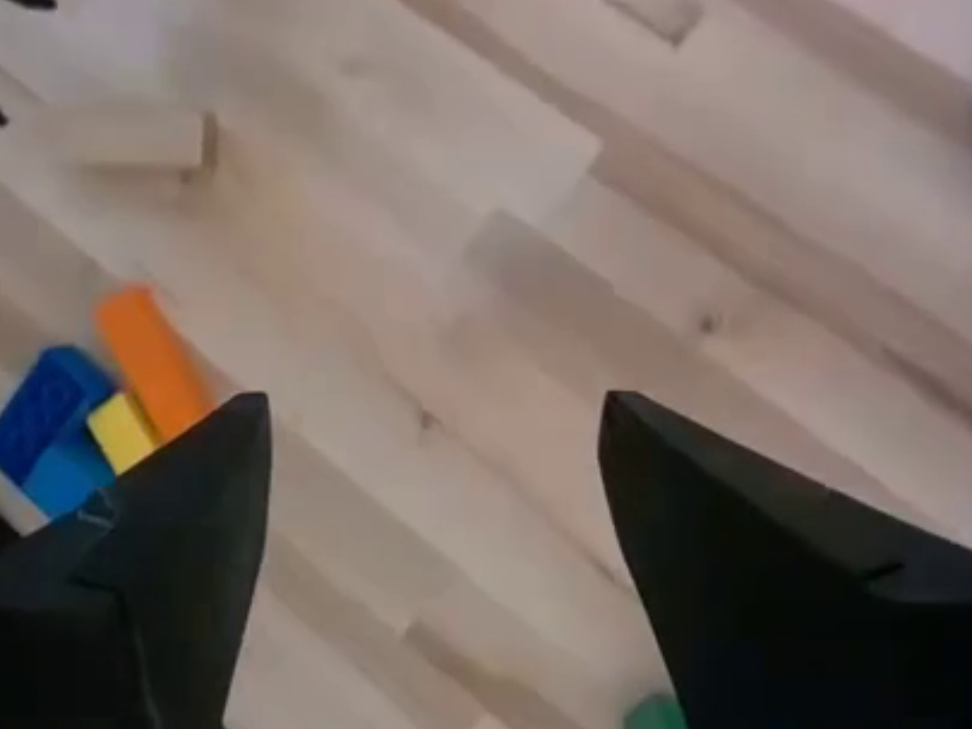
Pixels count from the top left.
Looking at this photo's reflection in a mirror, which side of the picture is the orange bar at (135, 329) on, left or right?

right

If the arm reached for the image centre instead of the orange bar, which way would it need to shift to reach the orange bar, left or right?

left

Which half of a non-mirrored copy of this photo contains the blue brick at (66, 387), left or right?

left

